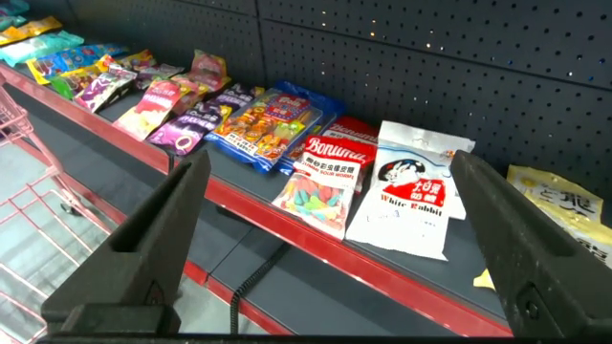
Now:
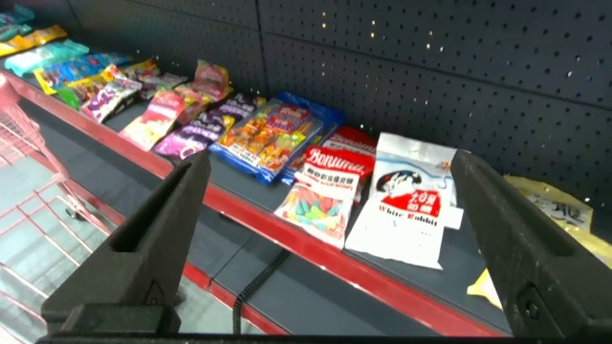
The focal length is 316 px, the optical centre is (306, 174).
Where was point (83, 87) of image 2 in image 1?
[77, 77]
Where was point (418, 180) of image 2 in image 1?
[421, 168]
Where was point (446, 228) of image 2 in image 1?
[450, 219]
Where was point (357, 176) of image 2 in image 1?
[358, 165]
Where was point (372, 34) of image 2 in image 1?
[373, 19]
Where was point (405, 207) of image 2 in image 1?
[409, 197]
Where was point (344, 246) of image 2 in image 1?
[345, 236]
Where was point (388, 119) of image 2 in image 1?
[390, 108]
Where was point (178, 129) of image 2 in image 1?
[173, 119]
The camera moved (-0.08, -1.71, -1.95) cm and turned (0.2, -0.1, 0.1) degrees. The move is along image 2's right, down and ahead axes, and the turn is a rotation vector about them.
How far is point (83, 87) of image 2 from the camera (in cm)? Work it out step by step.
In image 1: (77, 77)
Lens distortion: small
With the camera's turn undone = (77, 77) rotated by (-0.2, 0.1, -0.1) degrees = (78, 79)
Disparity in y = 79 − 87 = -8 px, too small to triangulate
Depth by eye ≈ 82.6 cm
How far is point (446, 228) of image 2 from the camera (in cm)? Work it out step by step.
In image 1: (450, 219)
Lens distortion: small
With the camera's turn undone = (450, 219) rotated by (-0.2, 0.1, -0.1) degrees = (451, 220)
Disparity in y = 220 − 228 = -8 px, too small to triangulate
Depth by eye ≈ 50.5 cm
